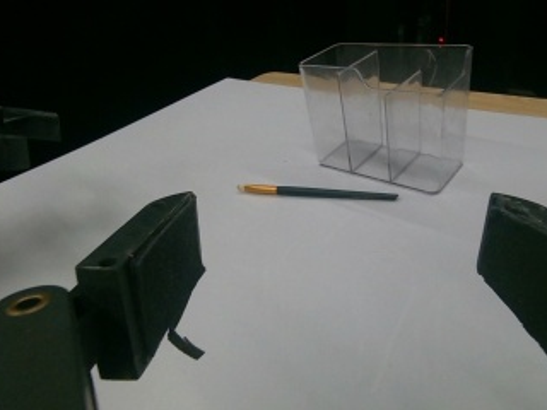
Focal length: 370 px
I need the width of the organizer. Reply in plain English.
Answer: Around 132 millimetres across.
